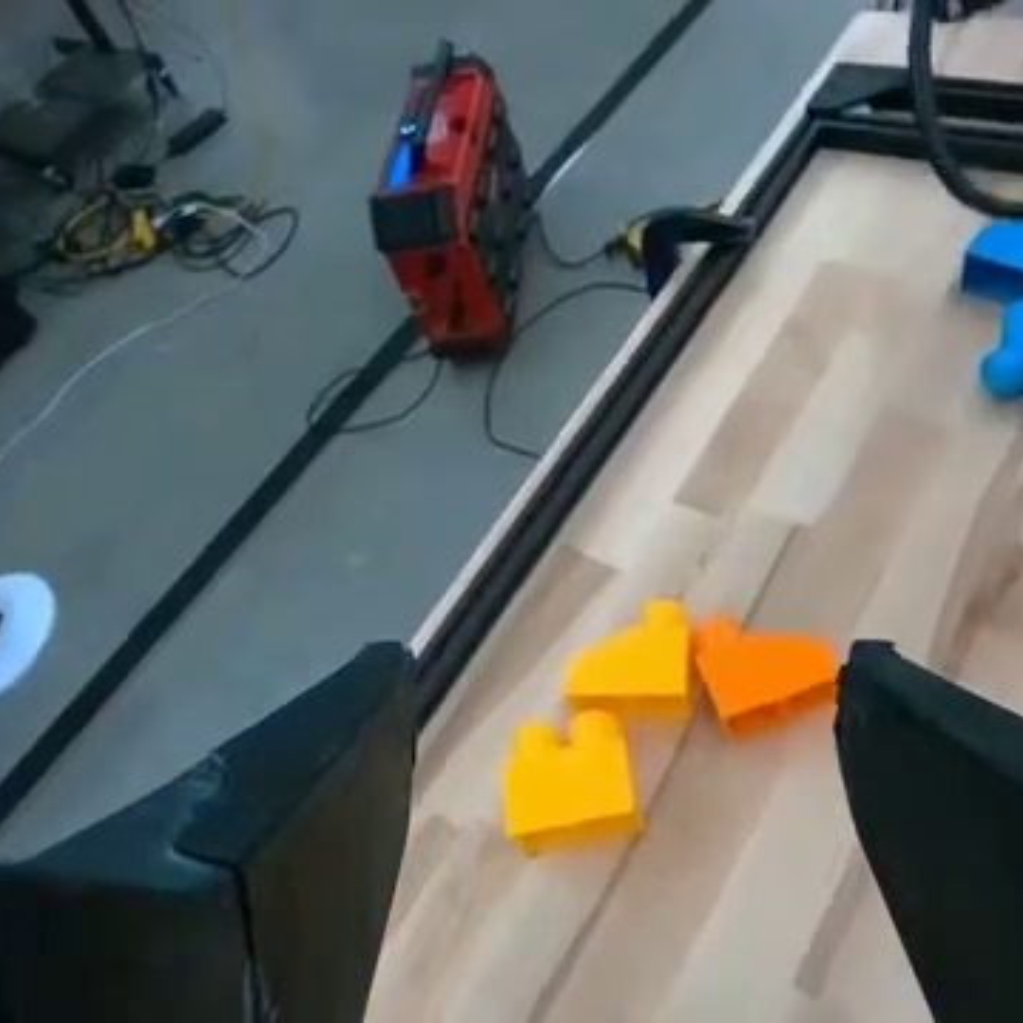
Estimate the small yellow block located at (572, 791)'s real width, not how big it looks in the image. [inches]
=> 2.5 inches
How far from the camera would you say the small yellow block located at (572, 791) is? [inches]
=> 17.5 inches
